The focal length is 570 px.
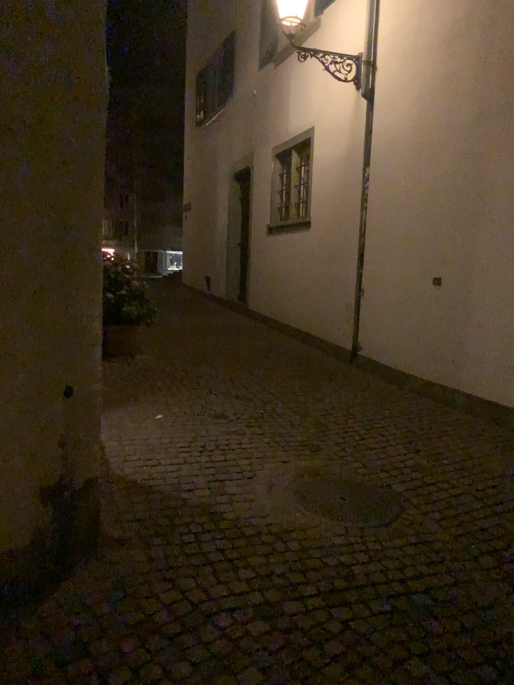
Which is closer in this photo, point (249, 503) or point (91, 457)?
point (91, 457)

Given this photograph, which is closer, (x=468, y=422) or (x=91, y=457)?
(x=91, y=457)

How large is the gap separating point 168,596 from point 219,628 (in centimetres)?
31

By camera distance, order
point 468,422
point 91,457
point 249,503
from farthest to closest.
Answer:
1. point 468,422
2. point 249,503
3. point 91,457

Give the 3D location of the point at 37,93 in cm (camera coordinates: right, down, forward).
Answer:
(-89, -98, 232)

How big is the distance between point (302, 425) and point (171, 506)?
6.07ft

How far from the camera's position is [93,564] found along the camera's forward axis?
2729 mm

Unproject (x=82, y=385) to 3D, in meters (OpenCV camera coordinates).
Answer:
(-0.80, 0.23, 2.62)

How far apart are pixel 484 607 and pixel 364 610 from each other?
59 centimetres

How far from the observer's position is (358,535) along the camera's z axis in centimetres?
322

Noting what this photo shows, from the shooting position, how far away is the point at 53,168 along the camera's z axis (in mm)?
2389

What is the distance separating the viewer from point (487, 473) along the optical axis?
402cm

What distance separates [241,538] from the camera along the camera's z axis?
10.1 ft

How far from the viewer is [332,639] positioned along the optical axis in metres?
2.32

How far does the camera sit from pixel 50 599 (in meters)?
2.47

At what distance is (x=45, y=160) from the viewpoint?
2.36 meters

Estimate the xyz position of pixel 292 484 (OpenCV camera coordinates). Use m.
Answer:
(0.24, 1.01, 3.84)

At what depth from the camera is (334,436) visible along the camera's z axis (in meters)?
4.76

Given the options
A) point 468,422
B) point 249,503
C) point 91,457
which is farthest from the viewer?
point 468,422

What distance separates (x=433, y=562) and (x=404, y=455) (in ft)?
4.75

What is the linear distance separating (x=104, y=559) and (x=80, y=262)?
4.72 ft

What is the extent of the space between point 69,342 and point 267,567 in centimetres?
145
